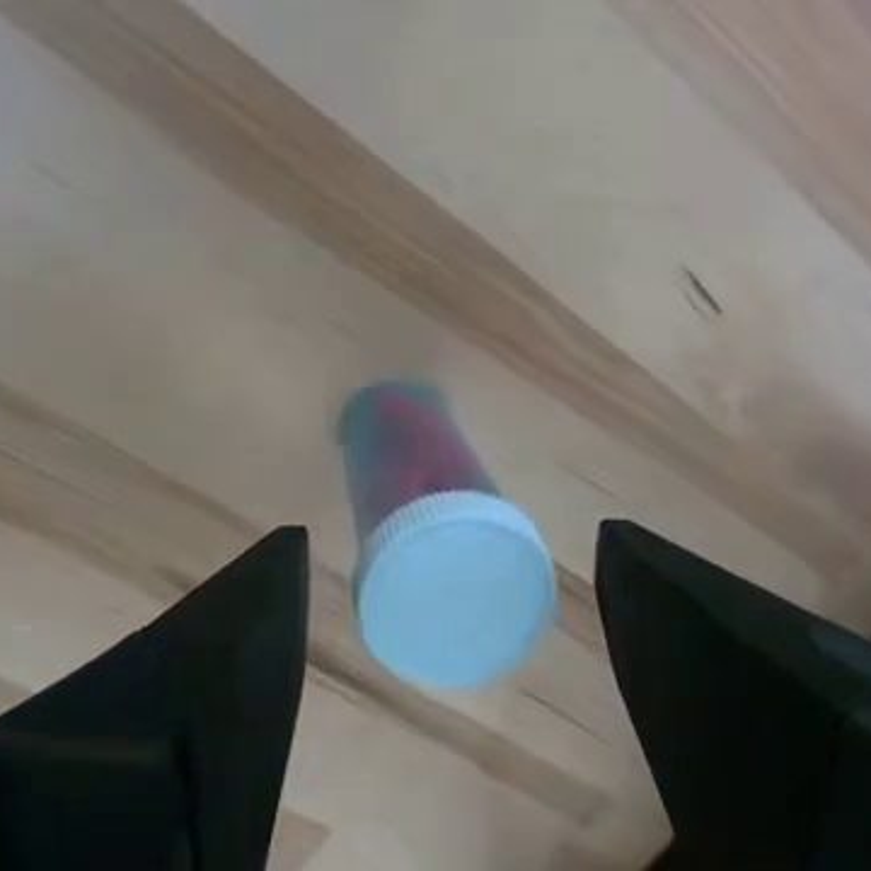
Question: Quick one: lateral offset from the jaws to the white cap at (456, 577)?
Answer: left by 0.3 cm

